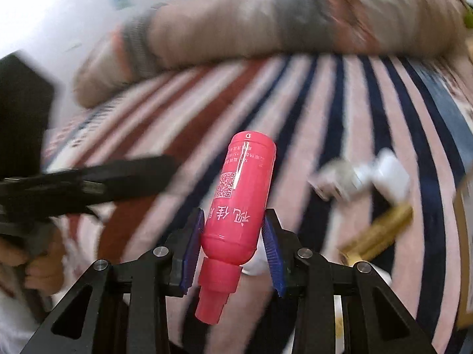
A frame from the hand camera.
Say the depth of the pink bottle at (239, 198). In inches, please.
I'd say 4.2 inches.

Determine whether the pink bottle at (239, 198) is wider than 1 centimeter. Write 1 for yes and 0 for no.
1

